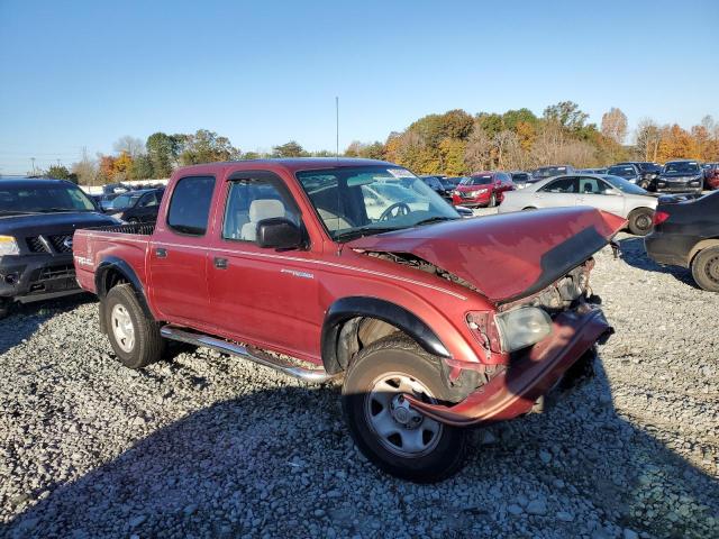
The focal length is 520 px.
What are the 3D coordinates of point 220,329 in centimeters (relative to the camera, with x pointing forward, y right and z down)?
(430, -116, 50)

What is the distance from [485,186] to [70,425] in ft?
74.2

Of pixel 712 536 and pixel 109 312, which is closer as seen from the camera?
pixel 712 536

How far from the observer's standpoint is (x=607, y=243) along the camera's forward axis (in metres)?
3.75

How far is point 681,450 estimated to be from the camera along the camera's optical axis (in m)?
3.43

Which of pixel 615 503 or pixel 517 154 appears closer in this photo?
pixel 615 503

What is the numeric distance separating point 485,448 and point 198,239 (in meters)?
2.79

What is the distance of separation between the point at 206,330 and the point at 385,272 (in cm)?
208

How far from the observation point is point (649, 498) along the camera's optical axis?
2969 millimetres

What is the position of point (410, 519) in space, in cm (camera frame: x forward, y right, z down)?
(288, 29, 140)

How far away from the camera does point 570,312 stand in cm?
335

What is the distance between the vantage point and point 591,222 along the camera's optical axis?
375cm

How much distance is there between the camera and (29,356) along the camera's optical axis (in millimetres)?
5773

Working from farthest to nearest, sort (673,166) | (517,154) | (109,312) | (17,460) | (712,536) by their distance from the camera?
(517,154) → (673,166) → (109,312) → (17,460) → (712,536)

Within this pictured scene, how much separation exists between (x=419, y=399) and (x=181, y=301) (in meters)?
2.51

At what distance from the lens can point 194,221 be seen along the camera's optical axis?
14.7 feet

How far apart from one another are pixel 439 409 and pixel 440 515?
26.2 inches

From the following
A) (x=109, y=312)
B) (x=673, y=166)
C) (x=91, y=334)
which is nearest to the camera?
(x=109, y=312)

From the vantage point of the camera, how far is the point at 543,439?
3625mm

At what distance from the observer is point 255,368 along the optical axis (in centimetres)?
510

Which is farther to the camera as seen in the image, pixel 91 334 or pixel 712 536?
pixel 91 334

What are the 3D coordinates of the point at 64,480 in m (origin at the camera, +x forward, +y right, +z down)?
(3.38, -1.93, 1.38)

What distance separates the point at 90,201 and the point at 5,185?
1.22 m
